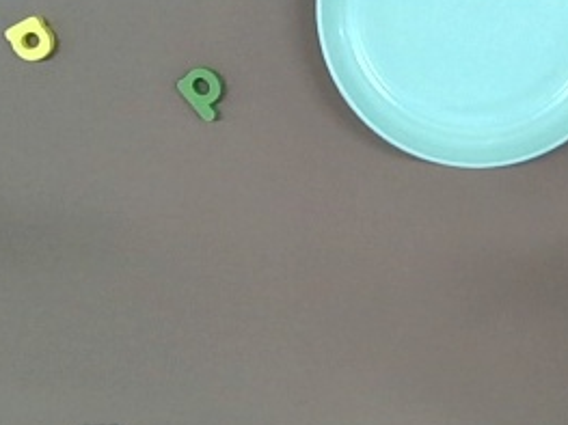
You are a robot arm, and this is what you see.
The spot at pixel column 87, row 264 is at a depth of 23.9 in.
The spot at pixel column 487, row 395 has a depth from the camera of 23.6 in.
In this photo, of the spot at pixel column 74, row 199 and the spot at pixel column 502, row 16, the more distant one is the spot at pixel column 74, row 199.
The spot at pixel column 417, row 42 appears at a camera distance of 20.4 in.
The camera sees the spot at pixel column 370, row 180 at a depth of 22.0 in.
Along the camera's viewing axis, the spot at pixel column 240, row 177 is 22.5 in out.
